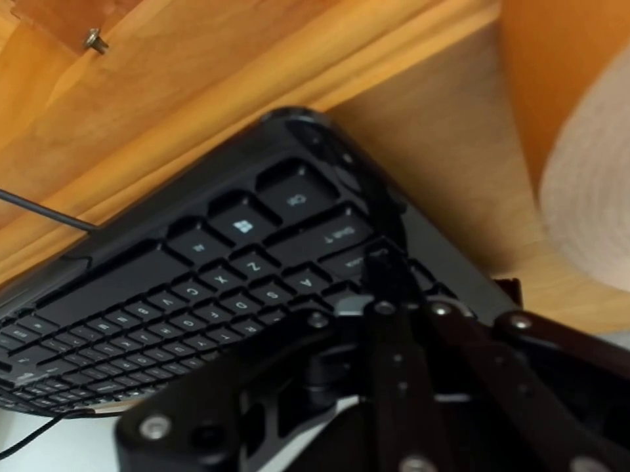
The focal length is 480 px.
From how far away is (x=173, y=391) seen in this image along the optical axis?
0.09 m

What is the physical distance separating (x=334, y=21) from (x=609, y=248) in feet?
0.29

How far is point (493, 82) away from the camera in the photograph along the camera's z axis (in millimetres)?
129

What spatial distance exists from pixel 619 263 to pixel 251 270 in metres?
0.12

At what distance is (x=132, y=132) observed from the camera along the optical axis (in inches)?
8.57

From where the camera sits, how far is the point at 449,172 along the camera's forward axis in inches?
6.36

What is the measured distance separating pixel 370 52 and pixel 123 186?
112mm

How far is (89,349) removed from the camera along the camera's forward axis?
275 millimetres

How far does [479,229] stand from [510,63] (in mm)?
89

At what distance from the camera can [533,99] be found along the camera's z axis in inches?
3.64

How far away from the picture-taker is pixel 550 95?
8.4 centimetres

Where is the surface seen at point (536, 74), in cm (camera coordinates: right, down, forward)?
(4.1, -3.0, 9.1)

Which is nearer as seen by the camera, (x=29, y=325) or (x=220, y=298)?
(x=220, y=298)

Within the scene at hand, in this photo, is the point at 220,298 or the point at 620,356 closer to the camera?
the point at 620,356

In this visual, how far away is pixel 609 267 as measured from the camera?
0.11 meters

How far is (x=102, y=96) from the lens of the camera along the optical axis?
20.8 centimetres

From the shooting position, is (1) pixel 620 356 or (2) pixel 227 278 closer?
(1) pixel 620 356

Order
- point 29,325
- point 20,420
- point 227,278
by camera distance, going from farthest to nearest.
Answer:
point 20,420 > point 29,325 > point 227,278

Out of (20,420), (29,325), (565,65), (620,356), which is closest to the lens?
(565,65)

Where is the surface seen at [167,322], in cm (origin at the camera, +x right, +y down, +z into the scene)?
(-7.2, 4.2, 23.2)

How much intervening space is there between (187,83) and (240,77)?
55mm

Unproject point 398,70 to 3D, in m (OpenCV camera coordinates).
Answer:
(0.022, -0.044, 0.128)
